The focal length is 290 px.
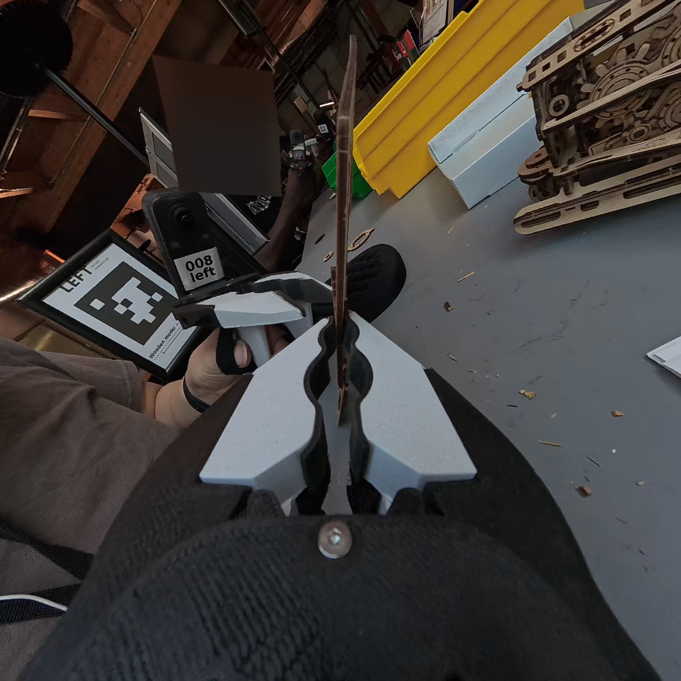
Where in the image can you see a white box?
[486, 147]

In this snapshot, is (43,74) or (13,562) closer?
(13,562)

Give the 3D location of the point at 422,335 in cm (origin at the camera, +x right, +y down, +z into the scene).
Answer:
(5.9, -0.4, 20.5)

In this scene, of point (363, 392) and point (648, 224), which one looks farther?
point (648, 224)

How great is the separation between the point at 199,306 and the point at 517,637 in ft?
0.66

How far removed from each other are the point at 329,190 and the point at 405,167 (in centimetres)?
87.7

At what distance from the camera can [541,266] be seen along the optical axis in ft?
0.55

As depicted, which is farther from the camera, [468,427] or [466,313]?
[466,313]

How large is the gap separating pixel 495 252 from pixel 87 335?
769mm

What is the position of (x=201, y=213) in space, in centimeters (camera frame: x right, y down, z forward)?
(-11.7, -10.7, 24.0)

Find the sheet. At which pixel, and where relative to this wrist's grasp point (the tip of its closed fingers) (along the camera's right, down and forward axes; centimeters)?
(344, 184), offset (0.3, -3.1, -7.2)

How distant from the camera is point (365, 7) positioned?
14.866 feet

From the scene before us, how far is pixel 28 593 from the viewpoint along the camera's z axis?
17.0 centimetres

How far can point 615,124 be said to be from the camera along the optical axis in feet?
0.45

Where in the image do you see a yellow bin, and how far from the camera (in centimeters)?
(424, 110), 36.2 centimeters

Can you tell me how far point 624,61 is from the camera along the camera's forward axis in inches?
4.76

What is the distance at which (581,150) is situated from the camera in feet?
0.50

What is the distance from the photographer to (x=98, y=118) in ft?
4.27

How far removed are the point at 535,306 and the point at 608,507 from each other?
0.320 feet

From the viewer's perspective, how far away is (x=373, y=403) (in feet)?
0.27
